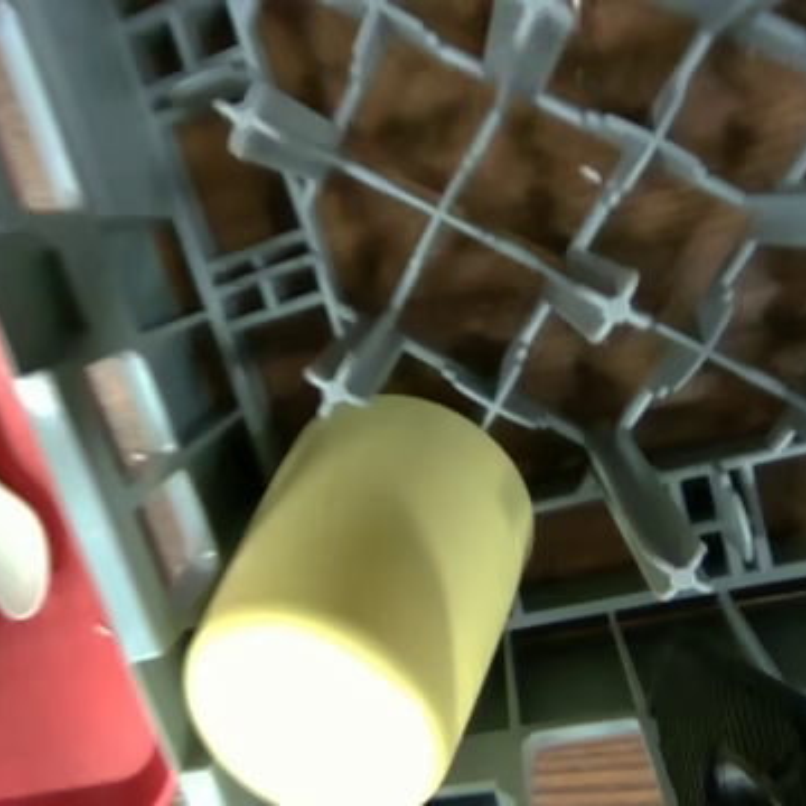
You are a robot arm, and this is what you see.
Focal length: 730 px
**Question:** How far should you strafe to line up with the cup @ (361, 594), in inches?
**Answer:** right: 0.4 inches

**Question:** Camera-to-cup @ (361, 594) range, in inches?
**Answer:** around 5.5 inches

